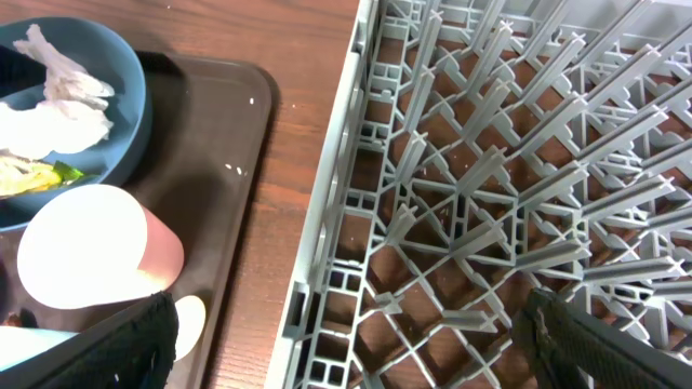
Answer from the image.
Looking at this image, if the gripper moves 8 cm forward, will the fingertips stop short of the cup at [100, 255]? Reply YES or NO.
YES
Work out the camera-relative left/right, up/down and forward/back move that takes the brown tray at [210, 125] to the spot where the bowl at [82, 38] is. Answer in centimeters.
left by 11.5, up by 8.0 and back by 1.3
Would translating the white tissue at [61, 128] in the image's +x direction increase its horizontal distance from the gripper? Reply YES or NO.
NO
Are the gripper's fingertips right or left of the cup at [100, 255] from this viewpoint?
right
To land on the cup at [100, 255], should the bowl at [82, 38] move up or down on screen?
down
